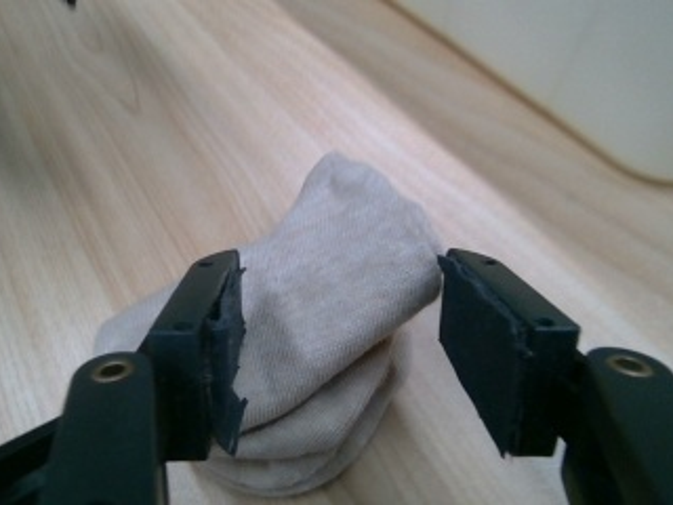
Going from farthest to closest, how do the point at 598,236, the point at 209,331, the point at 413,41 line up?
the point at 413,41
the point at 598,236
the point at 209,331

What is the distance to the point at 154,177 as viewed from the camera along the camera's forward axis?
0.558 ft

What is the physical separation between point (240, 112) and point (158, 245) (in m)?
0.067

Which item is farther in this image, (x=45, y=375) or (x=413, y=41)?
(x=413, y=41)

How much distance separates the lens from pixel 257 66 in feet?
0.659

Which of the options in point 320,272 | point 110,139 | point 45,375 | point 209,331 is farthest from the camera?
point 110,139

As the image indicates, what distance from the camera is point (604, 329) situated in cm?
14.2

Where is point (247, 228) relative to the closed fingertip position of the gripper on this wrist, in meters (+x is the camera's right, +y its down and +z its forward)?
(-0.032, -0.015, 0.046)

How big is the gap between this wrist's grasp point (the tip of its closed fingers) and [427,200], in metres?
0.066

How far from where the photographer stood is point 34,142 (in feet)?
0.590

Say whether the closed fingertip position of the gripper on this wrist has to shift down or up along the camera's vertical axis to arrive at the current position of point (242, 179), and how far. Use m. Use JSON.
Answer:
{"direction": "up", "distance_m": 0.034}

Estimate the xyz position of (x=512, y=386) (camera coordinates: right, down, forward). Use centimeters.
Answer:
(2.7, 2.1, 7.4)

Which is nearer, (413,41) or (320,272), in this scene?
(320,272)

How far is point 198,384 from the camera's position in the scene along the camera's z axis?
66 millimetres

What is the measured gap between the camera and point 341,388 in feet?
0.311

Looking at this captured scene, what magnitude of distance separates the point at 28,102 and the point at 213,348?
18.5 cm

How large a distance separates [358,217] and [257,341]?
3.4cm

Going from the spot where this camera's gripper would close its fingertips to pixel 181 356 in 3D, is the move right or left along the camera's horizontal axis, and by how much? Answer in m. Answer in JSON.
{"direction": "left", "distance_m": 0.023}

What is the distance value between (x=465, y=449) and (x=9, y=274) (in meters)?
0.156

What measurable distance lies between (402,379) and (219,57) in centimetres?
16.0

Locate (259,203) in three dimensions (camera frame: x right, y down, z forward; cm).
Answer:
(-2.8, -1.8, 16.4)

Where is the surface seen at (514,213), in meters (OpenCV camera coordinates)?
(0.061, -0.013, 0.163)

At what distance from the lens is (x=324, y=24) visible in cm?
21.5

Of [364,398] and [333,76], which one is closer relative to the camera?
[364,398]

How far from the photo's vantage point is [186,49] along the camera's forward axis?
20.7 cm

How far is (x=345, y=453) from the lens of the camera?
0.120 m

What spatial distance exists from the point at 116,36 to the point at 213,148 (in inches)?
3.64
